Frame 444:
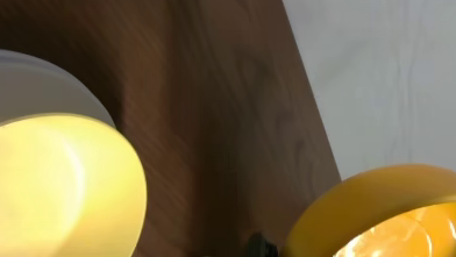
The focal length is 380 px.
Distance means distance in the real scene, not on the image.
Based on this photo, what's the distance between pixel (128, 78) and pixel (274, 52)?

22 centimetres.

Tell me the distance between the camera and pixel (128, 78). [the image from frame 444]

31 centimetres.

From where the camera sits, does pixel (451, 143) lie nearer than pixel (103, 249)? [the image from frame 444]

Nope.

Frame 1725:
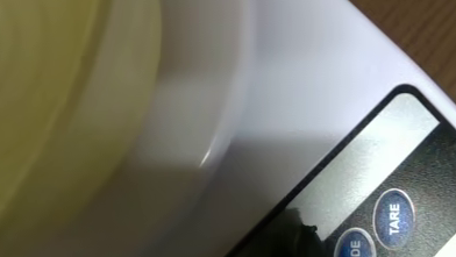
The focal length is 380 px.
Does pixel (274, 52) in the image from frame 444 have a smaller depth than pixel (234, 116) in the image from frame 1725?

Nope.

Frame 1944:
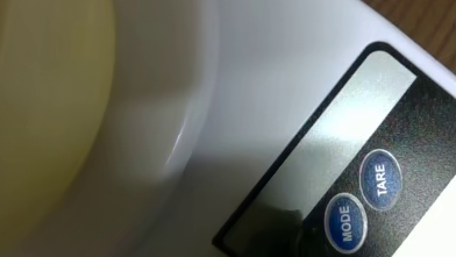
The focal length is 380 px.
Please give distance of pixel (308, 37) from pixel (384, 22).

2 centimetres.

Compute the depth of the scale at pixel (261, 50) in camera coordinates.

10 centimetres.

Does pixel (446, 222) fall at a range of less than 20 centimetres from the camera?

Yep.

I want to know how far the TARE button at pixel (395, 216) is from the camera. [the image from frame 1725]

9 centimetres.

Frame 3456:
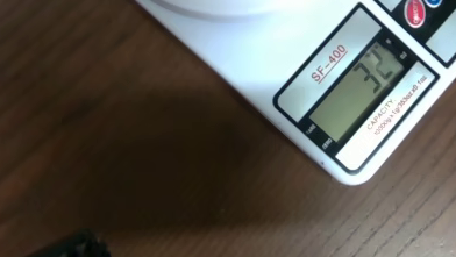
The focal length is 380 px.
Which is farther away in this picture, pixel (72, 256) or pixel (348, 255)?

Pixel (348, 255).

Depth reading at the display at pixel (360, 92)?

18 centimetres.

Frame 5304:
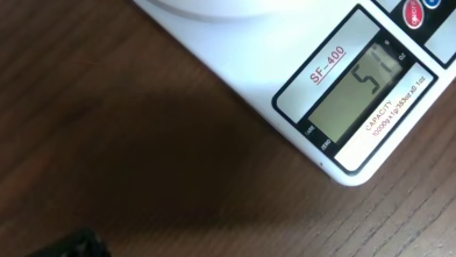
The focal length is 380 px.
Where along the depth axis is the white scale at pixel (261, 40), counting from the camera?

18 centimetres.

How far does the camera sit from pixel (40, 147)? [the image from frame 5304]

21 centimetres.

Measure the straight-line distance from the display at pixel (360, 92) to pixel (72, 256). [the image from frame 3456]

14 centimetres.

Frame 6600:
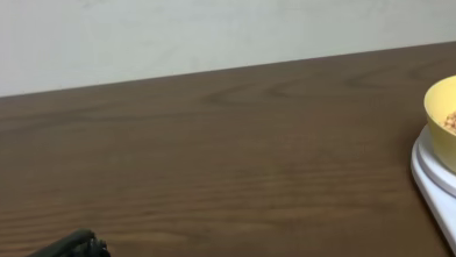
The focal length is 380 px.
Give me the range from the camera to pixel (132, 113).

50 centimetres.

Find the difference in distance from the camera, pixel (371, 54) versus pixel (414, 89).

10 centimetres.

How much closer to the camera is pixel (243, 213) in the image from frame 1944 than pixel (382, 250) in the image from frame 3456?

9 centimetres.

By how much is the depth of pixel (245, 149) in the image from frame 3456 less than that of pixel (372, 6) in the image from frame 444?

19 centimetres.

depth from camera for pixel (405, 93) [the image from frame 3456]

18 centimetres.

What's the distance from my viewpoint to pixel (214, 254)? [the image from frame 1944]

10 centimetres.

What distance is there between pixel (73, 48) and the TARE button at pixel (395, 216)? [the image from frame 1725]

9 centimetres.

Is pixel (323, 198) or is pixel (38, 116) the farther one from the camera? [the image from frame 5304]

Pixel (38, 116).

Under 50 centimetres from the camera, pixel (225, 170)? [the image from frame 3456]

Yep.

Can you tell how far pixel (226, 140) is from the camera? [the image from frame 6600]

41 centimetres.

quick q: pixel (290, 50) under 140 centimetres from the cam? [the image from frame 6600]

Yep.

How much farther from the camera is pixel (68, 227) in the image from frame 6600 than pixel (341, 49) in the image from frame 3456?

16 centimetres.

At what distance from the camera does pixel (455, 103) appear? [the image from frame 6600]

31 centimetres.

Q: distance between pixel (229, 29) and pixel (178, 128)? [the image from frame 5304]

6 centimetres.

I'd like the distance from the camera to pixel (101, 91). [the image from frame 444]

30 centimetres.

